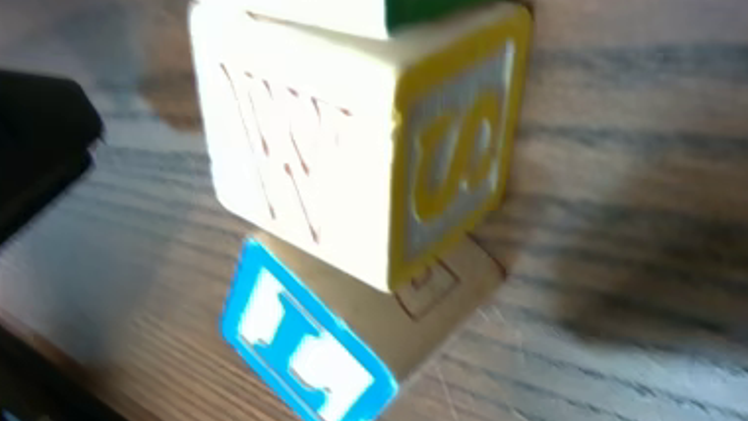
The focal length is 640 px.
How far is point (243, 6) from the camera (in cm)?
6.9
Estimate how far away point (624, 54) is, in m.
0.077
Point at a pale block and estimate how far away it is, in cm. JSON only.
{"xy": [361, 126], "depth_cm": 6.8}
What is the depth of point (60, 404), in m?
0.298
